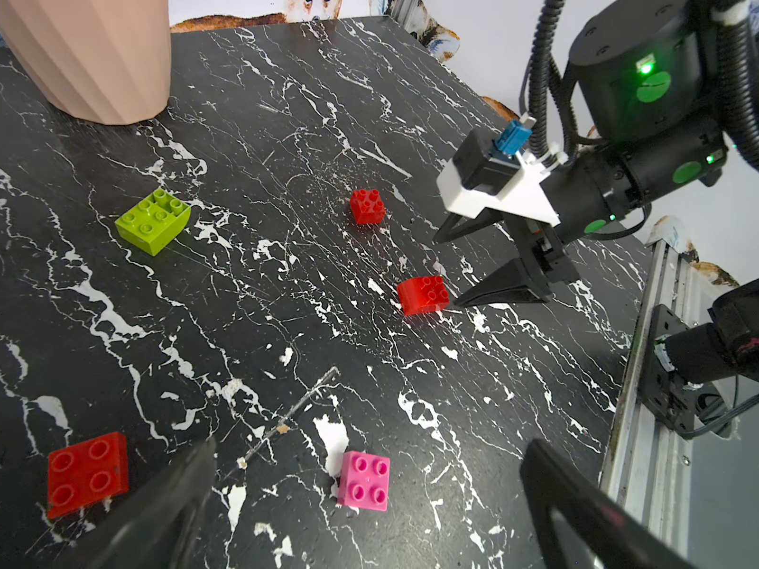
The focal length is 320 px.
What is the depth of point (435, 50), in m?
0.753
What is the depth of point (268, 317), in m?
0.280
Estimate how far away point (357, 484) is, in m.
0.222
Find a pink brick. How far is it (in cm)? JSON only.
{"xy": [364, 481], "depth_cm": 22.8}
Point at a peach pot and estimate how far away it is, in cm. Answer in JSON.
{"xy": [88, 59], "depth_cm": 25.6}
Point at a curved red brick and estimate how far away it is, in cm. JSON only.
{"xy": [424, 294], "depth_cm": 31.6}
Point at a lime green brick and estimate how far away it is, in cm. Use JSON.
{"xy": [153, 221], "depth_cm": 26.5}
